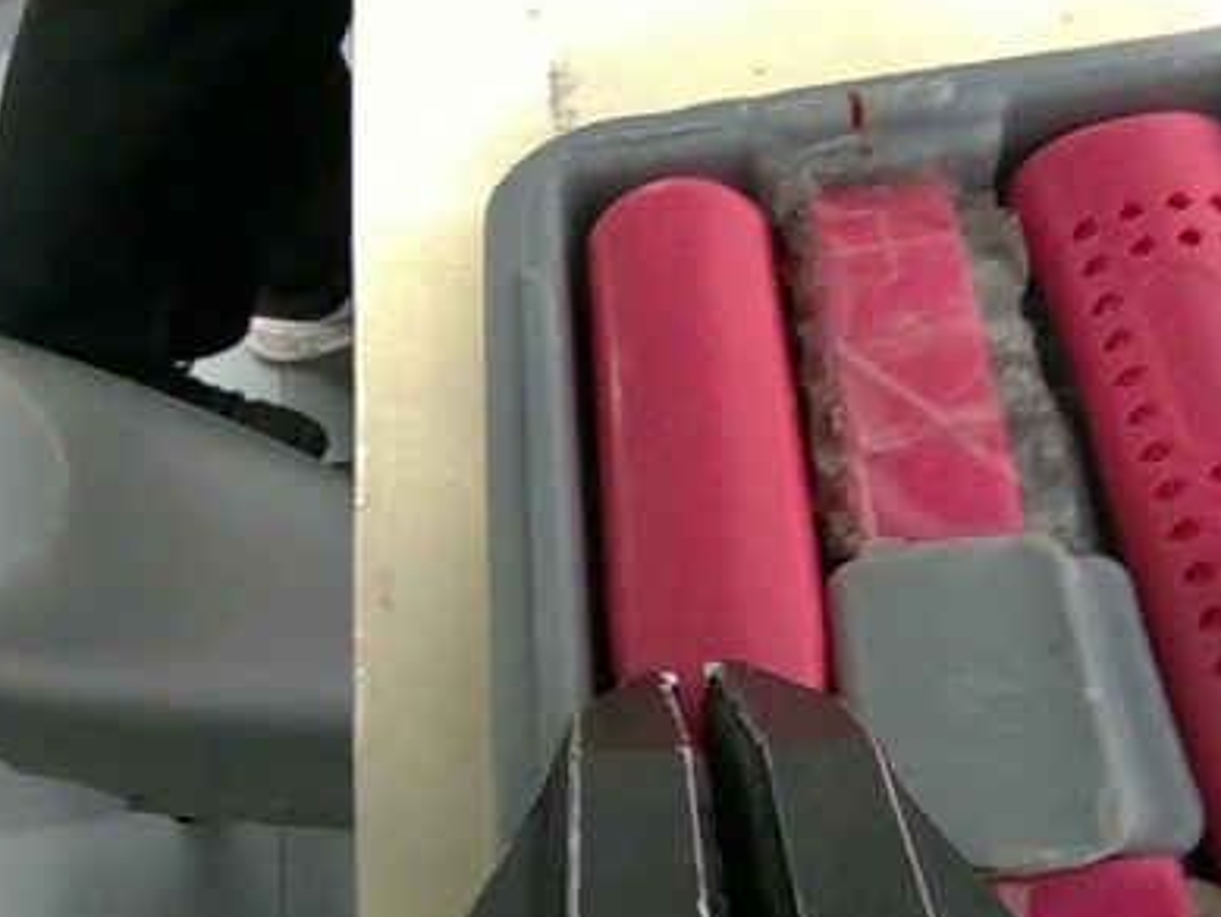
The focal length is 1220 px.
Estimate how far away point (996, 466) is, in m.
0.117
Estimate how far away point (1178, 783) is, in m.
0.105
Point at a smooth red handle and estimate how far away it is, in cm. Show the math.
Location: (707, 526)
Endpoints: (602, 453), (802, 441)
Size in pixels = √((802 − 602)² + (453 − 441)²) = 200 px
Actual size ≈ 2.0 cm
Distance from the camera = focal length × actual size / size in pixels = 1220 × 2.0 / 200 = 12.2 cm
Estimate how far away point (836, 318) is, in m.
0.127
